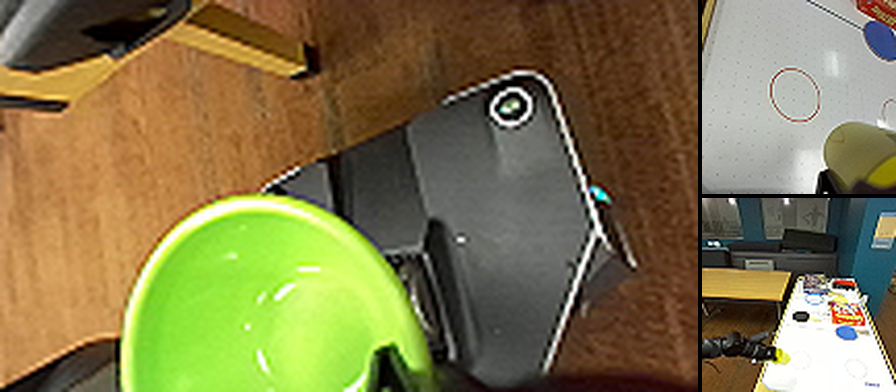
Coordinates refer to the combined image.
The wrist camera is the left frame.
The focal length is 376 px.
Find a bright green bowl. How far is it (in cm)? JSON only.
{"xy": [260, 301], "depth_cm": 17.1}
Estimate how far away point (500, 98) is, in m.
0.54
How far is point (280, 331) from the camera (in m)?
0.17
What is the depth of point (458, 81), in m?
0.86
